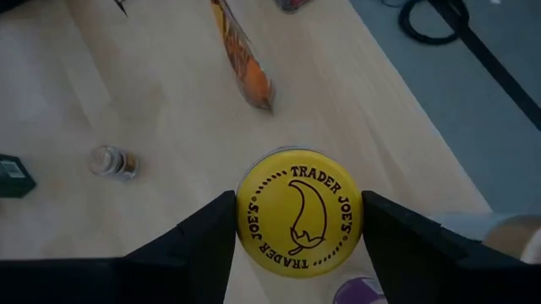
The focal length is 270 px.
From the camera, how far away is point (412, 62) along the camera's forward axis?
1.262 metres

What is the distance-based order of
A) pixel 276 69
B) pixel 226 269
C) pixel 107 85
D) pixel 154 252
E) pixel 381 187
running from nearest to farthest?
pixel 154 252 < pixel 226 269 < pixel 381 187 < pixel 276 69 < pixel 107 85

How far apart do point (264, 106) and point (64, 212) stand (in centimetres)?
33.9

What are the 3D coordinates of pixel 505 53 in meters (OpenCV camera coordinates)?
(1.077, -0.456, 1.258)

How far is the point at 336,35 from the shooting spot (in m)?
0.263

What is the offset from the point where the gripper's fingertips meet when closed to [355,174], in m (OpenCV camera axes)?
(0.061, 0.001, 0.128)

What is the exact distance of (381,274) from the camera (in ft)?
0.281

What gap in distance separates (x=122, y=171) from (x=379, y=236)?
0.346 meters

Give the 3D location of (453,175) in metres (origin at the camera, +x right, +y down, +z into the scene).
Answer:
(0.155, 0.020, 0.234)

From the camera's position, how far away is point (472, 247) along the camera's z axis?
0.062 m

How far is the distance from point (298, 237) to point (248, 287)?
0.294 metres

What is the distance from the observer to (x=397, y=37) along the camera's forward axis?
4.233ft

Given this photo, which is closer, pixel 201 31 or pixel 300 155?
pixel 300 155

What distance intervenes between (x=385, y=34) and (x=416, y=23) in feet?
0.537

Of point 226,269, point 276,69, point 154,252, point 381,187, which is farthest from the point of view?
point 276,69

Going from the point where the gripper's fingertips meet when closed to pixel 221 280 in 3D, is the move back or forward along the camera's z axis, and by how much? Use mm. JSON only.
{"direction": "back", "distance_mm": 28}

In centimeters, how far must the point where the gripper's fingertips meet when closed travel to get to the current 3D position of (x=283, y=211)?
1.3

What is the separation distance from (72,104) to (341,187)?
46.3 cm

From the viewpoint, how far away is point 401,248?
0.074 meters

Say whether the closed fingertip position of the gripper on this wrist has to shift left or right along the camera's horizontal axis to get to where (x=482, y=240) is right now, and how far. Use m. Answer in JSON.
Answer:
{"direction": "right", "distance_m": 0.097}

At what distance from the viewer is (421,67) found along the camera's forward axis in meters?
1.255

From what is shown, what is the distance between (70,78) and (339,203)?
485 mm

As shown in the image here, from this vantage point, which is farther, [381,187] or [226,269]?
[381,187]

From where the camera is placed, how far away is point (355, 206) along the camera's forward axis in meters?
0.099

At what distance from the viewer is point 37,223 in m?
0.377

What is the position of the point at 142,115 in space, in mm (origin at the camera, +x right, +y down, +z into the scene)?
(-194, -54, 405)

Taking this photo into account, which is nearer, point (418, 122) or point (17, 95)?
point (418, 122)
